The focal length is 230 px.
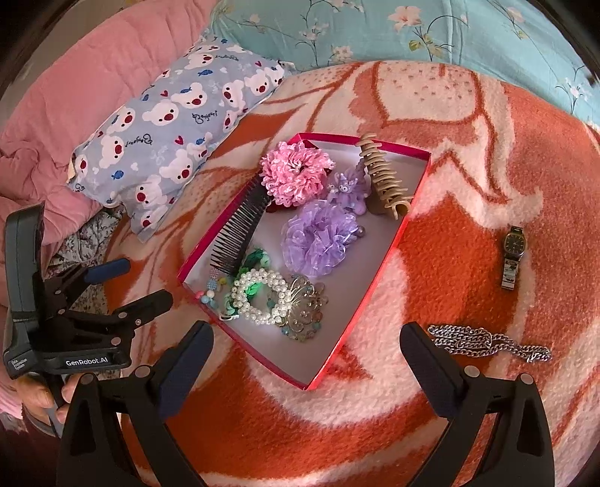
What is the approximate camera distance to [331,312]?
202 mm

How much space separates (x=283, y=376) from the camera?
0.538 ft

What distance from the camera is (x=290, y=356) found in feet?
0.63

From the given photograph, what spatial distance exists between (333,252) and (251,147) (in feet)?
1.03

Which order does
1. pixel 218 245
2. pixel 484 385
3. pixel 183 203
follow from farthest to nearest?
pixel 183 203
pixel 218 245
pixel 484 385

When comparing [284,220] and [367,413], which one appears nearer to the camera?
[367,413]

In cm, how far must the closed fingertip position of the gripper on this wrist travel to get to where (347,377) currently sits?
8.4

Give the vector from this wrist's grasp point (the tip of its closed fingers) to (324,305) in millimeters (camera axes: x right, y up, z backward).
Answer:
(17, -7, -79)

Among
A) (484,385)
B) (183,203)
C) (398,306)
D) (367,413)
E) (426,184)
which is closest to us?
(484,385)

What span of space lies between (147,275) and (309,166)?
0.31 m

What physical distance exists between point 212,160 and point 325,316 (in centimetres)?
41.4

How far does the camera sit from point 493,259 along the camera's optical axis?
18.6cm

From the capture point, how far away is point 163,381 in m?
0.06

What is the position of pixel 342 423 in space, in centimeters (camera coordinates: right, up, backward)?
(3.1, -13.6, -15.3)

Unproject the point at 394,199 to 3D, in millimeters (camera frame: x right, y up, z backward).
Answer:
(74, 48, -177)

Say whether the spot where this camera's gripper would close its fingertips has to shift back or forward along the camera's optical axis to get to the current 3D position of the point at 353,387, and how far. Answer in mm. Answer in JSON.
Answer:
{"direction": "forward", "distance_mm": 38}

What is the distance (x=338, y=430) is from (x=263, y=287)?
0.16 meters

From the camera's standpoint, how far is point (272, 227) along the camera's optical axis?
0.28 m

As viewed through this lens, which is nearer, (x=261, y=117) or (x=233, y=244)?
(x=233, y=244)

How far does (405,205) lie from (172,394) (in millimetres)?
196

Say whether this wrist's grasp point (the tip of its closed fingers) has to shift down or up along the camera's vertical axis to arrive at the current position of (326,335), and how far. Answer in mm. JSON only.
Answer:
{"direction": "down", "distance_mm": 31}

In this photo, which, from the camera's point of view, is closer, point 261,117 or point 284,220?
point 284,220

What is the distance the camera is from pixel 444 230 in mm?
212

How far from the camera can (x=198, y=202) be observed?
1.229 feet

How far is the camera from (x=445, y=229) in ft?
0.70

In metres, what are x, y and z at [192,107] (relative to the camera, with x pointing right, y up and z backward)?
(-0.225, 0.303, -0.355)

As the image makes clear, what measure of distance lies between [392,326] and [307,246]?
109 millimetres
